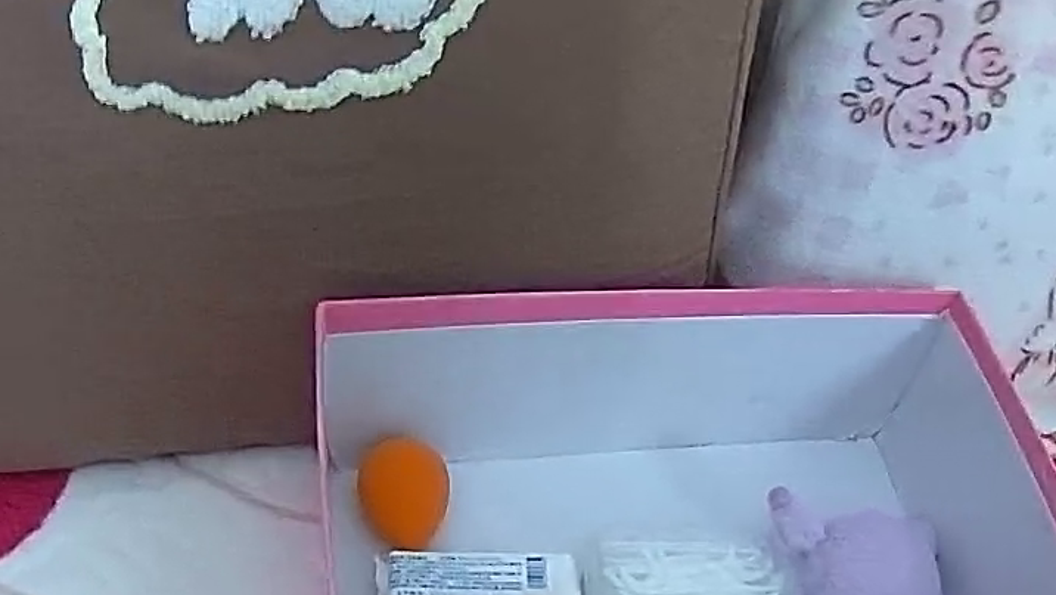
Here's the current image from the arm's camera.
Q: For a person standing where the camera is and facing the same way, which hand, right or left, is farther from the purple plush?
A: left
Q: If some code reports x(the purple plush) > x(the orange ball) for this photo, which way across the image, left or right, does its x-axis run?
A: right
